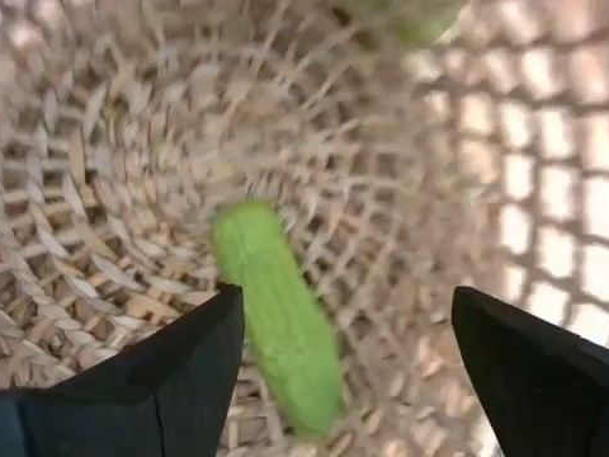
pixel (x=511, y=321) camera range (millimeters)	80
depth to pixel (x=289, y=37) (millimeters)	248
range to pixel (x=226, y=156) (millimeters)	238
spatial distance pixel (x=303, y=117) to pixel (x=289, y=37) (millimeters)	50
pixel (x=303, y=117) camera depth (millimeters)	247
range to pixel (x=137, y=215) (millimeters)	227
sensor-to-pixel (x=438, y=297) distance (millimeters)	250
